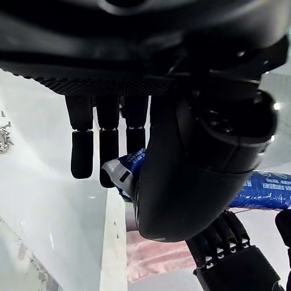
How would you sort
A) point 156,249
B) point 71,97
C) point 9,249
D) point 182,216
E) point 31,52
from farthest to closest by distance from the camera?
point 156,249
point 9,249
point 71,97
point 182,216
point 31,52

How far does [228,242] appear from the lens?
0.211m

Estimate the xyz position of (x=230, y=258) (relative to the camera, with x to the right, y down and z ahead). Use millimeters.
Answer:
(96, 128, 206)

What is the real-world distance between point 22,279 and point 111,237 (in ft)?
1.002

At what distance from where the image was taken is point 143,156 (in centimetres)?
11.8

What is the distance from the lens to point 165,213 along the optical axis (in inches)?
2.68

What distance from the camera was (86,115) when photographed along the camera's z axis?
13.3cm

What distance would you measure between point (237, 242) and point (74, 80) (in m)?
0.244

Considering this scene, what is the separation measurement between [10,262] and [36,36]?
18.2 centimetres

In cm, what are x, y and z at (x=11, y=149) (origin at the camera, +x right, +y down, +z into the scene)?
(-27.4, 0.8, 36.4)

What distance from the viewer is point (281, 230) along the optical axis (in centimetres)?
15.5

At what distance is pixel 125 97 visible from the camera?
11.9 cm

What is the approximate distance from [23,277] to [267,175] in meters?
0.222

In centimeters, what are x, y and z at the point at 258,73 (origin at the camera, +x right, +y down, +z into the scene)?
(3.0, -1.9, 5.2)

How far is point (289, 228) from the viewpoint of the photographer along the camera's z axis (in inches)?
5.91

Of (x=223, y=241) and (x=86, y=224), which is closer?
(x=223, y=241)

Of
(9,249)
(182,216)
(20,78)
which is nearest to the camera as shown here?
(182,216)

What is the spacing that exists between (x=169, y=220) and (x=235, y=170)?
0.112 feet

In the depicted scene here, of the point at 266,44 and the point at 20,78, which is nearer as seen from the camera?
the point at 266,44

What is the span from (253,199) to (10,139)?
0.426 metres

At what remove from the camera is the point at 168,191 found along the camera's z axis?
0.199 ft

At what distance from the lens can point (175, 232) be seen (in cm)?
7.6

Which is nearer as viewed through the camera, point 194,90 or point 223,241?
point 194,90
